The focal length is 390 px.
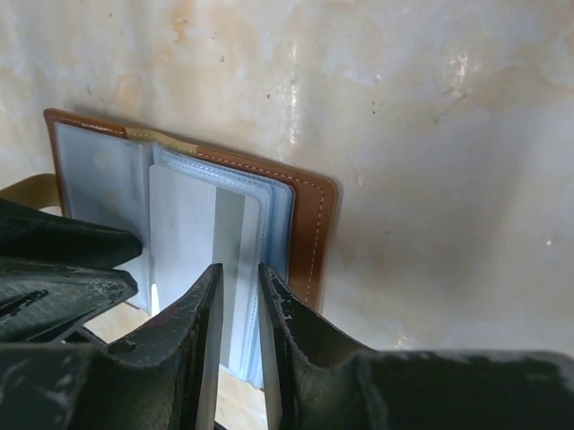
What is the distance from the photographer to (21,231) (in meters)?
0.161

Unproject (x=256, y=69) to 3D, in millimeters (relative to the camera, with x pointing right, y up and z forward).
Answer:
(-10, 49, 130)

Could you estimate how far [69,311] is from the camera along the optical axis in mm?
156

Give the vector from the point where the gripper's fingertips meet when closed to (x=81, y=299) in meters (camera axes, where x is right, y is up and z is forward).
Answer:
(-0.068, -0.014, 0.006)

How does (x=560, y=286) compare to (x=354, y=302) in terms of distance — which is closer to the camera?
(x=560, y=286)

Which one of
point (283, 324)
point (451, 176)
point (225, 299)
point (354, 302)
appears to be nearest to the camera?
point (283, 324)

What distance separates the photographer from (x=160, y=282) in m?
0.186

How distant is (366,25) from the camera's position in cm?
10.8

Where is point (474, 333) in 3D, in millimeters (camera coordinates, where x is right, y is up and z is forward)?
(56, -36, 122)

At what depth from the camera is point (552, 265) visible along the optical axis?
0.344 feet

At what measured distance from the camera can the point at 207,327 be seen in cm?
8.5

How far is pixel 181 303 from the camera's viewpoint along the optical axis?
3.88 inches

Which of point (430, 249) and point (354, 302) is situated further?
point (354, 302)

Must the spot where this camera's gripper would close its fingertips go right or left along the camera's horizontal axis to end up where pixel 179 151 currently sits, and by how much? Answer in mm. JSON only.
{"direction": "left", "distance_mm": 27}

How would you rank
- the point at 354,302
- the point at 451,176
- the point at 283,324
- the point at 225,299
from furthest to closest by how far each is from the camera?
the point at 225,299
the point at 354,302
the point at 451,176
the point at 283,324

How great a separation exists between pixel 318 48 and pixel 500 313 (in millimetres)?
93

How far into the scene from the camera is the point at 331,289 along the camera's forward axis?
5.69 inches

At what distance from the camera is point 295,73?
0.123 m

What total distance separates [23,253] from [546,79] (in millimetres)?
201

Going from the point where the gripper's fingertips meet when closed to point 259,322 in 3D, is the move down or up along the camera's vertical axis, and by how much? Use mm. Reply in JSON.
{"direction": "down", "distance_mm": 22}

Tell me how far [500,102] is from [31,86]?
230mm

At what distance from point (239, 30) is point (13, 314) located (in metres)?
0.140

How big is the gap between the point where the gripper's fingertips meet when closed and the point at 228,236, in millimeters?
15

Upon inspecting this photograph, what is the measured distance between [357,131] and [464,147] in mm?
30

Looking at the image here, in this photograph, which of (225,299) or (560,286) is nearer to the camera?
(560,286)

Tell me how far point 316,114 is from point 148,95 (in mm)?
80

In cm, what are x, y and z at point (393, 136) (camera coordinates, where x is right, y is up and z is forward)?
(3.0, 2.3, 11.5)
